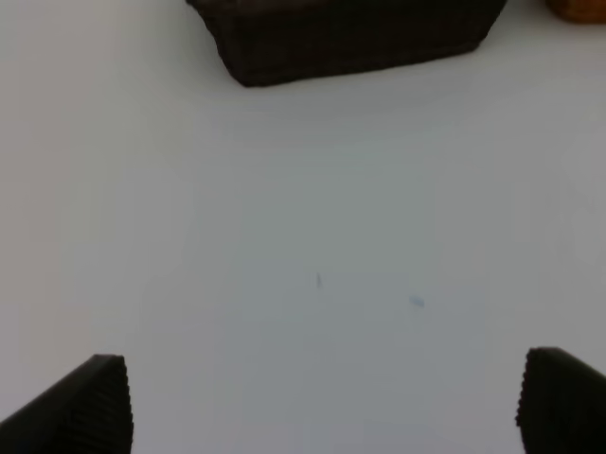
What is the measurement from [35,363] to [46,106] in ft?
0.703

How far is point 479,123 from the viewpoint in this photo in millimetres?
459

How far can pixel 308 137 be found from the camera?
0.452m

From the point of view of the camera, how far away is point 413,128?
456 millimetres

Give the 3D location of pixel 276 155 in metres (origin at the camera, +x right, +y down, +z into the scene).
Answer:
(-0.020, -0.053, 0.443)

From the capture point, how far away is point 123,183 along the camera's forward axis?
429 millimetres

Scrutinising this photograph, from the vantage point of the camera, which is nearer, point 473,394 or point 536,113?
point 473,394

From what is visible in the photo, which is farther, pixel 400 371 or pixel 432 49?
pixel 432 49

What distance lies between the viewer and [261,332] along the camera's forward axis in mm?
368

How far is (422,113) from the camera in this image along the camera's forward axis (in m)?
0.464

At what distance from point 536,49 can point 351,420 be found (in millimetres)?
354

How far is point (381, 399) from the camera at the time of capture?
1.133 ft

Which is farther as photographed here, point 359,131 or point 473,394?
point 359,131

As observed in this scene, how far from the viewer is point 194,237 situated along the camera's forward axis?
15.93 inches

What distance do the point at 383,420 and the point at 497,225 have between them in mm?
162

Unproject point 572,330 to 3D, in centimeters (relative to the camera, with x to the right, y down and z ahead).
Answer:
(17.2, 6.8, 37.0)

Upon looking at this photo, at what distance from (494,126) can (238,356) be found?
268mm

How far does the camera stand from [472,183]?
429mm

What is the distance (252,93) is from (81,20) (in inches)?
6.94

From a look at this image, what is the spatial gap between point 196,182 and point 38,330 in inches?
5.75

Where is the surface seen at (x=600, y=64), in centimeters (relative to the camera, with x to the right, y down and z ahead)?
(25.1, -13.4, 48.9)
